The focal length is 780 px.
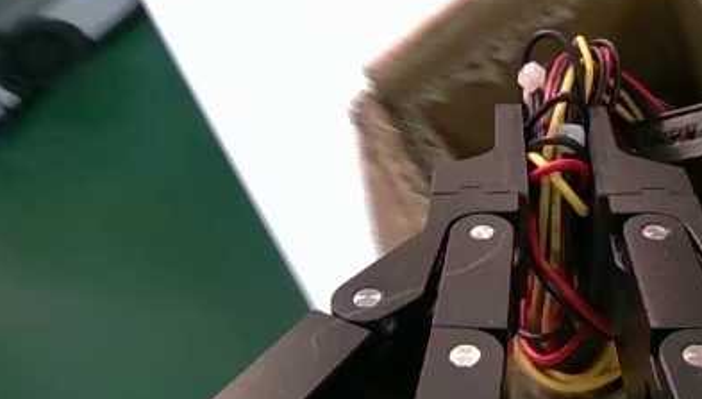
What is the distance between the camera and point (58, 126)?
70.28 inches

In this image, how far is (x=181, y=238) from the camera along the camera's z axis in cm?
150.6

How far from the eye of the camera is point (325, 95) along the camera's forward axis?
0.606 m

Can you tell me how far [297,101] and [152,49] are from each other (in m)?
1.226

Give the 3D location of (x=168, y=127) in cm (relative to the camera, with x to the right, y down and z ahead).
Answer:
(-35.2, -14.6, 163.9)

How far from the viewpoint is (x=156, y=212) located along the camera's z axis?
1560mm

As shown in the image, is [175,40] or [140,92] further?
[140,92]

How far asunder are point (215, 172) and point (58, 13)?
0.499 m

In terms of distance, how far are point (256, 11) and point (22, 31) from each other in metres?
1.156

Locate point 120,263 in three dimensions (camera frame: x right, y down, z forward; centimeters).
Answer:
(-41.0, 11.3, 154.6)

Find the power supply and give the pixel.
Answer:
[563, 228]

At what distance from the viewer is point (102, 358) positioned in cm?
147.5

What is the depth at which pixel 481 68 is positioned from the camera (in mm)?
218

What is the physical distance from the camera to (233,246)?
1448mm

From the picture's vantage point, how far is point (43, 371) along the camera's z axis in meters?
1.522

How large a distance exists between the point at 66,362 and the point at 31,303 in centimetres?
16.5
